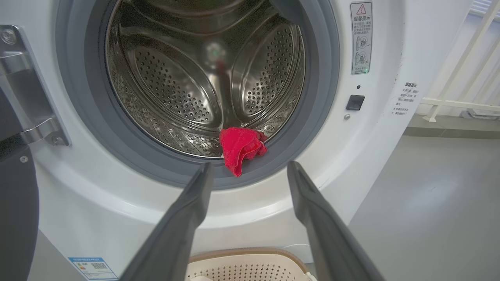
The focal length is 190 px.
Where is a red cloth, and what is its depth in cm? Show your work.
Position in the image: (240, 139)
Opposite edges: (224, 158), (255, 130)
Size in the image = √((255 - 224)² + (158 - 130)²) = 42 px
True size ≈ 7.1 cm
Depth = focal length × true size / size in the image = 190 × 7.1 / 42 = 32.1 cm
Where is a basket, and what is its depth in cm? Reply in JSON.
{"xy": [261, 264], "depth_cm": 39.5}
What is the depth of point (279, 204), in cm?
34.0
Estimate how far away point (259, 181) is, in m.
0.318
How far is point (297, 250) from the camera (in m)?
0.422
